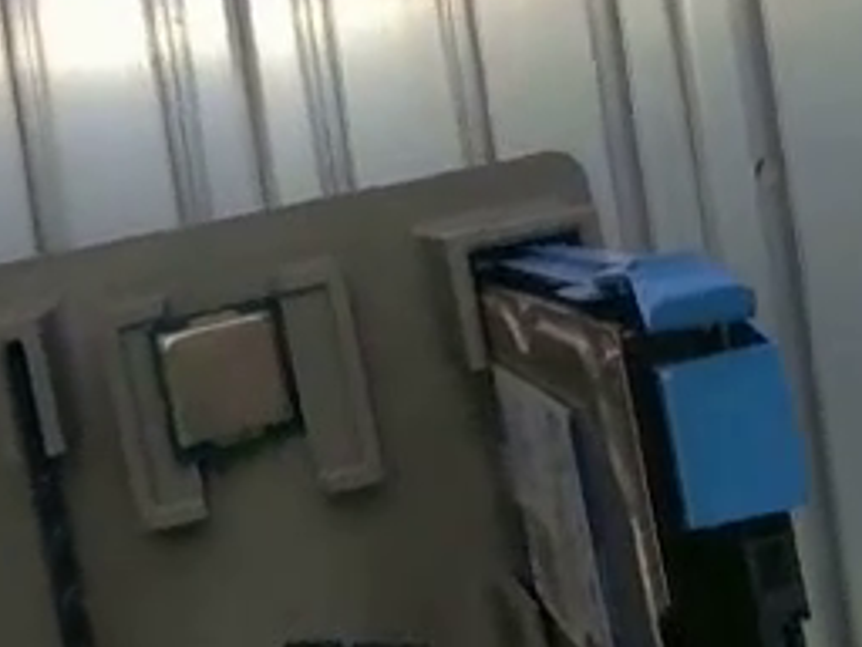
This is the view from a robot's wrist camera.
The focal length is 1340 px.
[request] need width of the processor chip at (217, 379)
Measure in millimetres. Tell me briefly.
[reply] About 31 mm, judging by the image.
